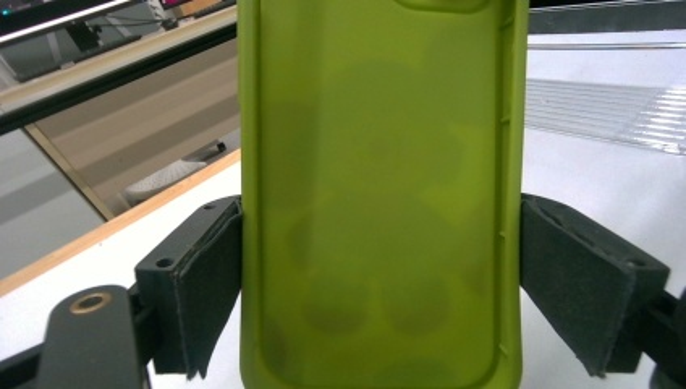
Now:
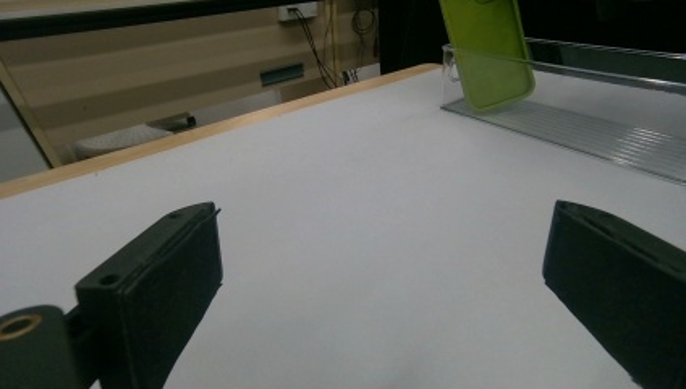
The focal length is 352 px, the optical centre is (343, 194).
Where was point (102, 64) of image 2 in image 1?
[127, 116]
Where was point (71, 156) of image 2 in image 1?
[123, 204]
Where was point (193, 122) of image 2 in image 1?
[223, 147]
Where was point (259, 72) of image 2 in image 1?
hidden
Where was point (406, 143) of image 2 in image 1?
hidden
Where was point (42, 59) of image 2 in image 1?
[77, 125]
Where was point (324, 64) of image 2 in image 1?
hidden
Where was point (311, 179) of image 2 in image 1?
hidden
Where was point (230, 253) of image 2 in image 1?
hidden
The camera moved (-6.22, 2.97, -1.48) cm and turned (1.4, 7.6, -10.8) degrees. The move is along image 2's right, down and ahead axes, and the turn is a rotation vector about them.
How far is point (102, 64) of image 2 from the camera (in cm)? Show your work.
Same point in image 1: (127, 116)
Lens distortion: small
Without the rotation = (127, 116) rotated by (-1.4, -7.6, 10.8) degrees = (79, 71)
Disparity in x = 79 - 102 = -23 px
Pixels from centre = 79 - 343 = -264 px
Depth = (focal length * move right - pixels from centre * move ahead) / disparity = (352 * (-6.22) - (-264) * (-1.48)) / (-23) = (-2189.44 - 390.72) / (-23) = -2580.16 / (-23) = 112.2 cm
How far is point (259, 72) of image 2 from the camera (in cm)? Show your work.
Same point in image 1: hidden, so can't triangulate
Estimated depth ≈ 146.7 cm
